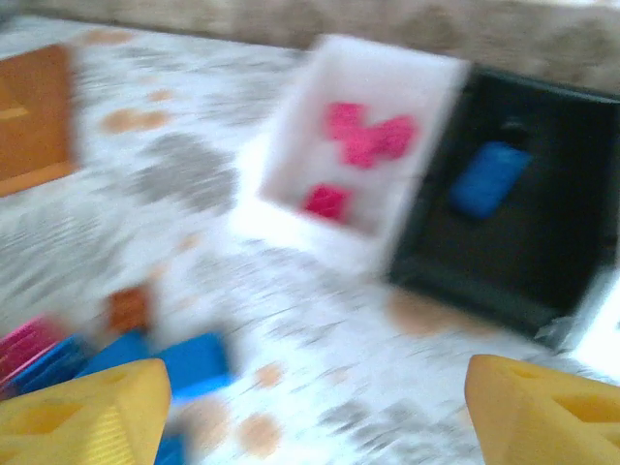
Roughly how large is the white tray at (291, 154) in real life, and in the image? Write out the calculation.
Actual size ~ 18.4 cm
Edges: (297, 248), (381, 44)
Size in the image = sqrt((381 - 297)**2 + (248 - 44)**2) = 221 px
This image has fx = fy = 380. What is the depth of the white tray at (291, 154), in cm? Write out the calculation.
Distance from the camera = focal length * actual size / size in the image = 380 * 18.4 / 221 = 31.6 cm
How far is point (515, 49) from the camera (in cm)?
38.1
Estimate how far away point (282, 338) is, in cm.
28.1
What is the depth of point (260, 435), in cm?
25.1
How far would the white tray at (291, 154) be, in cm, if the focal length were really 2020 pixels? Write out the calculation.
Distance from the camera = focal length * actual size / size in the image = 2020 * 18.4 / 221 = 168.2 cm
